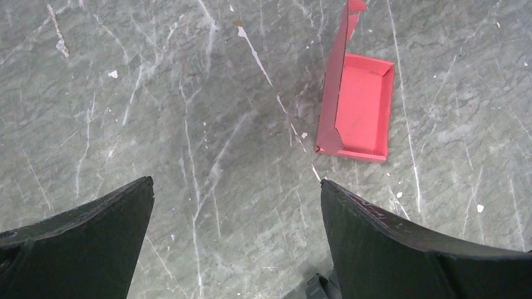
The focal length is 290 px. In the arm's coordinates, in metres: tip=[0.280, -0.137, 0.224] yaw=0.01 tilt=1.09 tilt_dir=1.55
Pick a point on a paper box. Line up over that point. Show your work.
Paper box: at (359, 75)
Going straight down, the gripper lands at: (234, 199)
Gap right in the picture: about 0.166 m
Gap up in the picture: about 0.165 m
Picture right, in the arm's axes = (cos(yaw), sin(yaw)) = (cos(0.01), sin(0.01)) = (1.000, 0.010)
Picture up, in the arm's axes = (-sin(yaw), cos(yaw)) = (-0.010, 1.000)
Move = gap right * picture right + gap up * picture up = 0.166 * (1.000, 0.010) + 0.165 * (-0.010, 1.000) = (0.164, 0.167) m
New position = tip + move = (0.280, -0.137) + (0.164, 0.167) = (0.444, 0.030) m
Length of the move = sqrt(0.164^2 + 0.167^2) = 0.234 m
Lined up already (within 0.02 m)? 0.234 >= 0.02, so no
